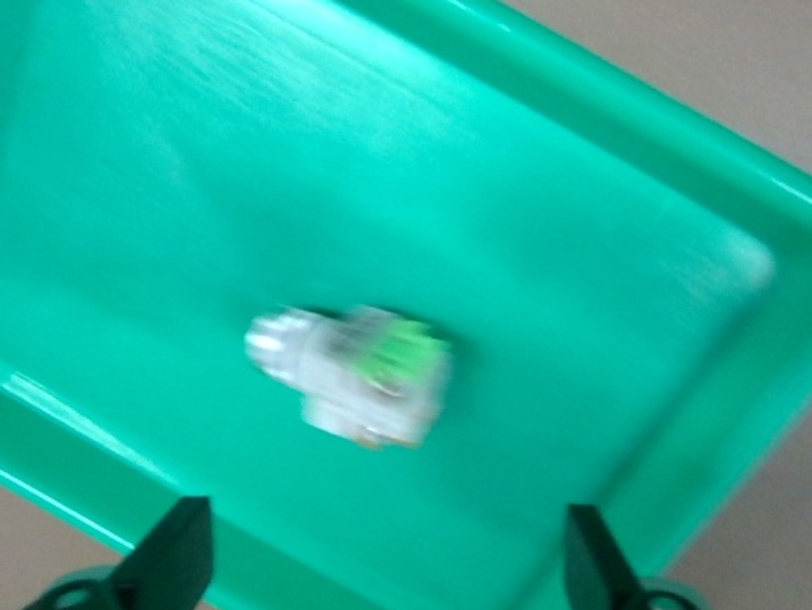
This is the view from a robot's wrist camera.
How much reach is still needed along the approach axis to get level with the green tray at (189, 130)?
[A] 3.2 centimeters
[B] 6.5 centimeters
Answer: B
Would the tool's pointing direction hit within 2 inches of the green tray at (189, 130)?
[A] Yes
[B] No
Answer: B
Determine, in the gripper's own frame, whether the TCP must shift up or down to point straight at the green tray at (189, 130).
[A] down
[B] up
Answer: B
